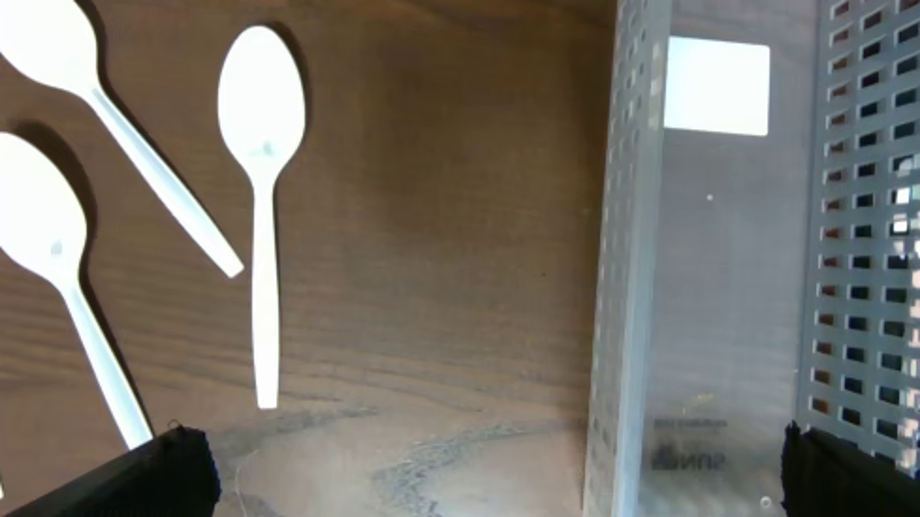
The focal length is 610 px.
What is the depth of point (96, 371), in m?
0.269
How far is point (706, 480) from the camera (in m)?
0.298
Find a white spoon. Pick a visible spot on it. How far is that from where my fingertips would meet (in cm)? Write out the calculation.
Where the fingertips would meet: pixel (484, 462), depth ≈ 9.5 cm
White spoon: pixel (264, 123), depth ≈ 27.7 cm
Ahead = object depth − fingertip depth = 27.7 − 9.5 = 18.2 cm
Right of the fingertips ≈ -10.2 cm
Down from the fingertips ≈ -9.0 cm
Distance = √(ahead² + right² + down²) = √(18.2² + (-10.2)² + (-9.0)²) = 22.7 cm
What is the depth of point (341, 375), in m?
0.281
